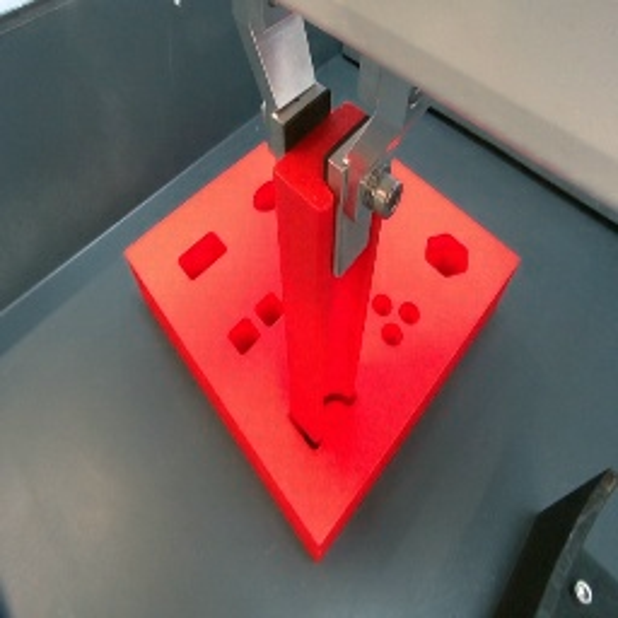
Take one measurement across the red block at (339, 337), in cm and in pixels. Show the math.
Actual span ≈ 22.8 cm
Opposite edges: (188, 201), (421, 411)
Span in pixels = √((421 - 188)² + (411 - 201)²) = 314 px
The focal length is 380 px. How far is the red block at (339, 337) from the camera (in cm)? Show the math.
Depth = focal length × actual span / span in pixels = 380 × 22.8 / 314 = 27.6 cm
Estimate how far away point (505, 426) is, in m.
0.288
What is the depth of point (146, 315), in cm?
33.6
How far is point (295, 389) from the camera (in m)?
0.208
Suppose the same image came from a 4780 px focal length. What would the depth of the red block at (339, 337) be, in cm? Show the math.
Depth = focal length × actual span / span in pixels = 4780 × 22.8 / 314 = 347.1 cm
